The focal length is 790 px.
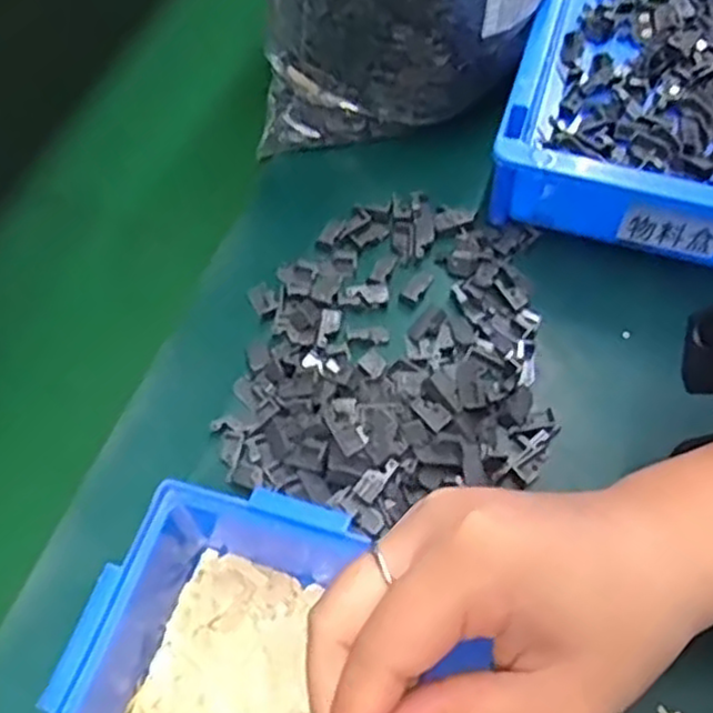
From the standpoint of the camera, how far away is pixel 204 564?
1.129 ft

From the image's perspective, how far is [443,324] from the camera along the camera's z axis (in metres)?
0.398

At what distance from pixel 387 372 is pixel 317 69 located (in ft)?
0.586

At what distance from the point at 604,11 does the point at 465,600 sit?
16.95 inches

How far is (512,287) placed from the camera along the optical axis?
412 millimetres

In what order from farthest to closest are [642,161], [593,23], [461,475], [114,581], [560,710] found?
[593,23]
[642,161]
[461,475]
[114,581]
[560,710]

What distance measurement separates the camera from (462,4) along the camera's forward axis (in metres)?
0.374

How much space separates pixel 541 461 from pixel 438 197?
0.542 ft

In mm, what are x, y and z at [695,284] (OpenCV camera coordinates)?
(183, -39, 414)

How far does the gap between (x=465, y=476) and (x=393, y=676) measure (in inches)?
6.26

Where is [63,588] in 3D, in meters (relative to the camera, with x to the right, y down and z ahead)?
(-0.121, 0.096, 0.335)

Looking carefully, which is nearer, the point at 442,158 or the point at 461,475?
the point at 461,475

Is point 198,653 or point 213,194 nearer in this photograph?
point 198,653

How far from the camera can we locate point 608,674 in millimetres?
202

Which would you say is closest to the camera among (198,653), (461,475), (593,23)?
(198,653)

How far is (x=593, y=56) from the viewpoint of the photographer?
0.473 meters

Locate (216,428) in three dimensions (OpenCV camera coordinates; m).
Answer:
(-0.065, 0.033, 0.372)

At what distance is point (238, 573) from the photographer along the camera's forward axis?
338mm

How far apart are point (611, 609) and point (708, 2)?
44.1cm

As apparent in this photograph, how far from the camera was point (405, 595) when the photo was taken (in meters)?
0.202

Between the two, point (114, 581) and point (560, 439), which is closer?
point (114, 581)

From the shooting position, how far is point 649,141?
439mm

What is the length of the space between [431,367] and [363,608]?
181mm
